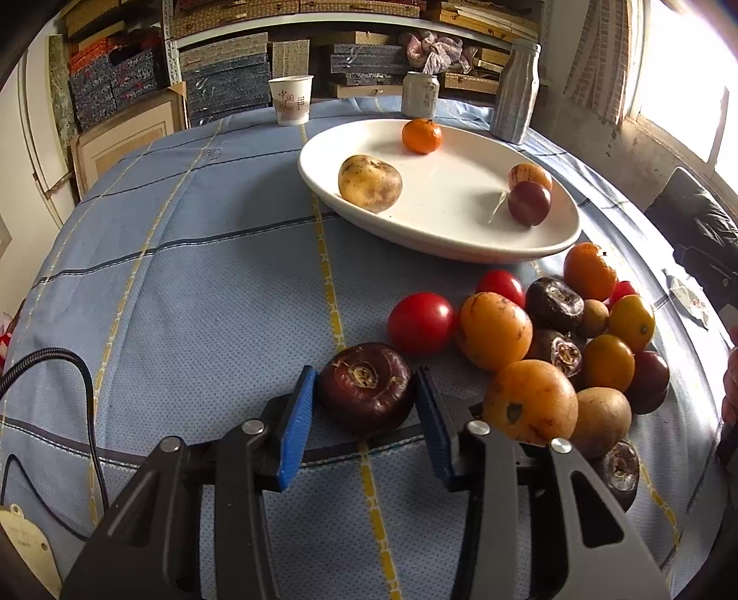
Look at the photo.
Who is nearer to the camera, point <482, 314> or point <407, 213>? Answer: point <482, 314>
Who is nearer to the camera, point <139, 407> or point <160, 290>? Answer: point <139, 407>
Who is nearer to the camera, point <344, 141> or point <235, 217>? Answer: point <235, 217>
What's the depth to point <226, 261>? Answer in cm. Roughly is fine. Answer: ~18cm
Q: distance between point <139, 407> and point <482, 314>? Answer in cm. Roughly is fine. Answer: ~18cm
